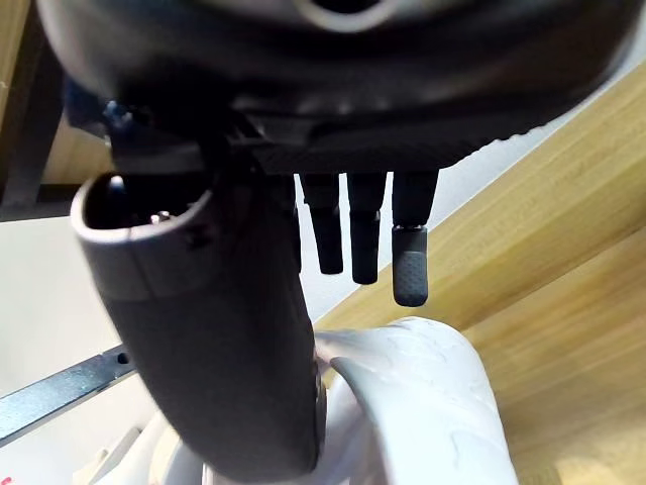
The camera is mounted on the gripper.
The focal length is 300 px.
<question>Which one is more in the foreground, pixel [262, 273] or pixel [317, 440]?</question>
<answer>pixel [262, 273]</answer>
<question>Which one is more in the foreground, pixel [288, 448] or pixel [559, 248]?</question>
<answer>pixel [288, 448]</answer>
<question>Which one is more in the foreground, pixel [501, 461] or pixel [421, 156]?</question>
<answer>pixel [421, 156]</answer>
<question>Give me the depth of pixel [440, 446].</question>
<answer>8.3 cm</answer>
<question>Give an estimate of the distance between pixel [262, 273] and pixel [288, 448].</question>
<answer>5.3 cm</answer>
